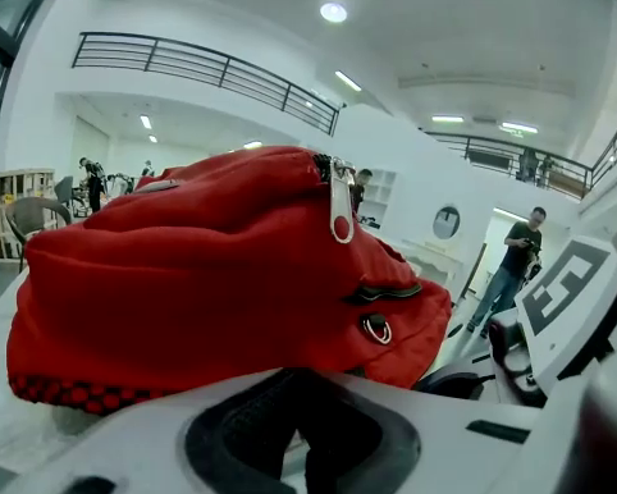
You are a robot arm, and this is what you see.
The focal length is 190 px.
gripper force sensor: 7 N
Not the pixel distance, the real one: how far is the spot at (453, 156) from the bag @ (202, 280)? Approx. 4.11 m
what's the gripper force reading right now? The gripper force sensor reads 7 N.
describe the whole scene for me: A large red item with a zipper sits right in front of a gripper, in a bright white room with a high ceiling and railed upper levels. A person in a dark top and jeans stands on the right, looking at something in their hands. Another gripper-like device with a black and white square marker is at the right edge.
Say whether the bag @ (202, 280) is located less than 0.2 m from the camera that shot this. True or false? True
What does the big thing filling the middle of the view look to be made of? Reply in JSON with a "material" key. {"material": "fabric"}
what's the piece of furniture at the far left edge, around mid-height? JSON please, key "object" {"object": "chair"}
